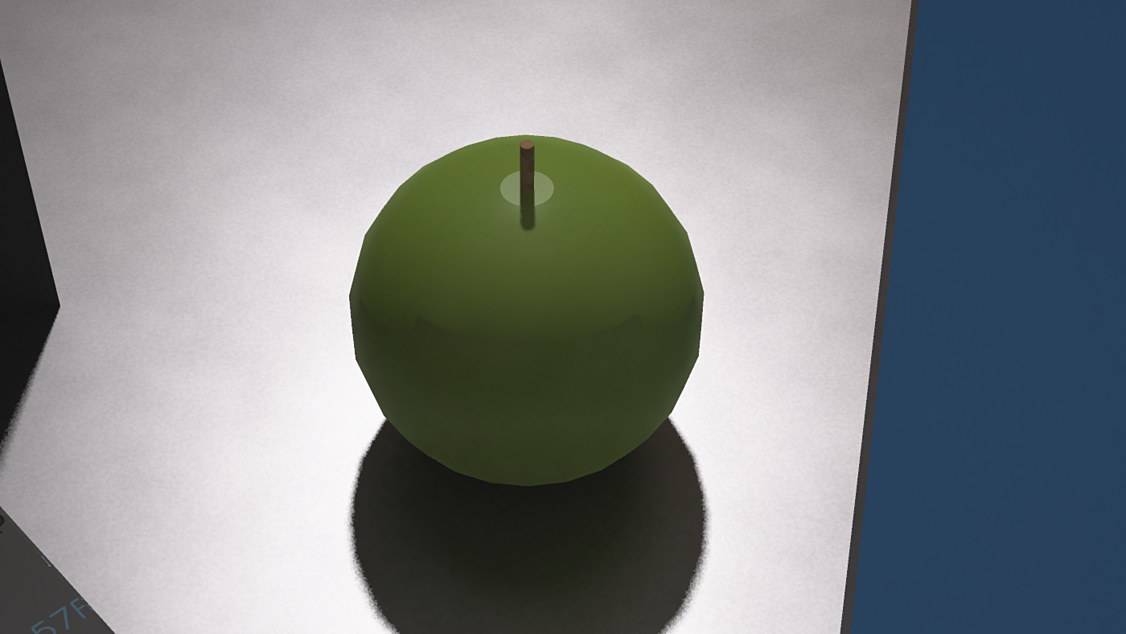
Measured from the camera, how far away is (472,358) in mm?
332

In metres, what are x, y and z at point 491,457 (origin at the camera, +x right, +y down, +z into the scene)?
(-0.013, 0.025, 0.344)

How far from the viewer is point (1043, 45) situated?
179.3cm

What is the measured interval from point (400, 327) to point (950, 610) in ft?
3.510

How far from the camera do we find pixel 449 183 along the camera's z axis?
345mm

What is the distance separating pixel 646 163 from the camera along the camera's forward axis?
0.438 meters

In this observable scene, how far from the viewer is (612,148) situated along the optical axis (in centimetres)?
44.1

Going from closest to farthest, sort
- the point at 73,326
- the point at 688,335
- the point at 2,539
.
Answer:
the point at 2,539, the point at 688,335, the point at 73,326

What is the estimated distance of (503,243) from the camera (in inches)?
13.12

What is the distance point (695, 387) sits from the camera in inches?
15.37

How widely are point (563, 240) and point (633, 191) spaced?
0.83 inches

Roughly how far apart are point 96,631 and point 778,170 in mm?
217

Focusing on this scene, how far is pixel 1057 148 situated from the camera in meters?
1.691

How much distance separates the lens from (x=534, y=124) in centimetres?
44.7

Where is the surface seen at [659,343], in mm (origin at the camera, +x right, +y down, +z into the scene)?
(17, 5, 340)

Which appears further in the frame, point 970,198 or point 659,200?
point 970,198

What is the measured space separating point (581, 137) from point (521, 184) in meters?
0.107

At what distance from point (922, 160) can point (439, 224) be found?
4.544ft

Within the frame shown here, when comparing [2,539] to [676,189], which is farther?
[676,189]

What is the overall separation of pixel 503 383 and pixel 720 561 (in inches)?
2.32

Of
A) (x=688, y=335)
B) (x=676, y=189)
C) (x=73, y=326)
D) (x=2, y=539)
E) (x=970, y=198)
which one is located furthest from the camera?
(x=970, y=198)

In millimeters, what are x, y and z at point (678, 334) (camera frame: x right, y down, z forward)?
(21, 3, 345)
